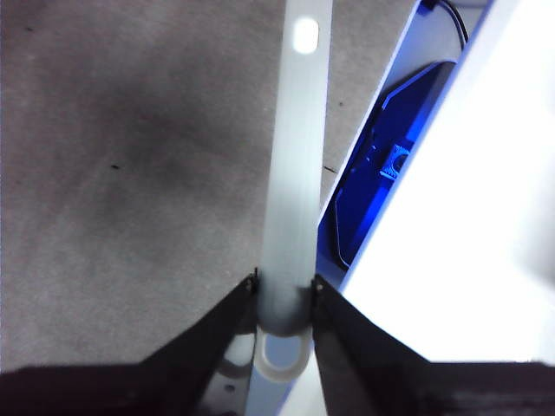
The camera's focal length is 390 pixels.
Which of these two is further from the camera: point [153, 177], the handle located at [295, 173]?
Point [153, 177].
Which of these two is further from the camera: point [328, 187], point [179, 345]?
Point [328, 187].
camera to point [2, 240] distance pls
11.9 inches.
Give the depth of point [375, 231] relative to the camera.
11.1 inches.
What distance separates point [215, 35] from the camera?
11.2 inches.
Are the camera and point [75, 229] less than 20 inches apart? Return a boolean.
True
